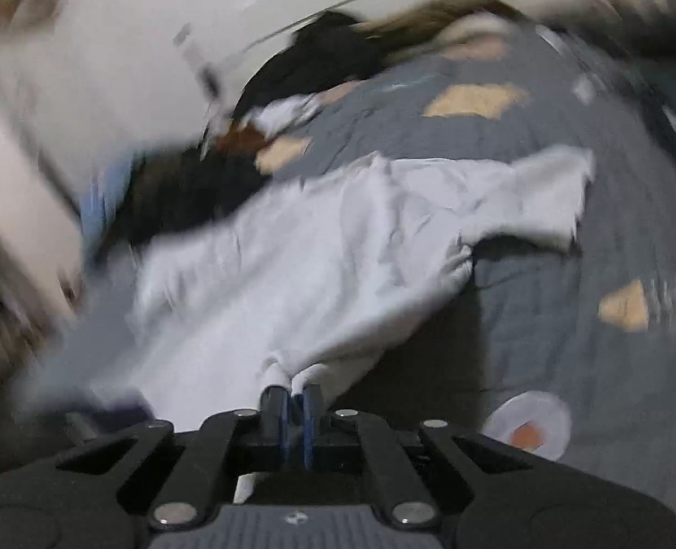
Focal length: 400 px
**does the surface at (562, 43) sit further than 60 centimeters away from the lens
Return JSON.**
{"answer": true}

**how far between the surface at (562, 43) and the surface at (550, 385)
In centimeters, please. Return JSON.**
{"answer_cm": 110.0}

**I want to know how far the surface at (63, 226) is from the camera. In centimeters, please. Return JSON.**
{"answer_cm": 181.5}

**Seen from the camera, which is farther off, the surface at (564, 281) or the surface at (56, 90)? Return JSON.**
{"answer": "surface at (56, 90)"}

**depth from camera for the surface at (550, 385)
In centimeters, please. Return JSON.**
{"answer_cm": 27.9}

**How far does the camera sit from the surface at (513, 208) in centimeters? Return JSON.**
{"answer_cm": 45.9}

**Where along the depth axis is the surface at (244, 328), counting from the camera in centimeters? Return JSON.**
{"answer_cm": 48.2}

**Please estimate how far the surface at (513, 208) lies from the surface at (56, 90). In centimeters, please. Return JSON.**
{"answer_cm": 266.6}

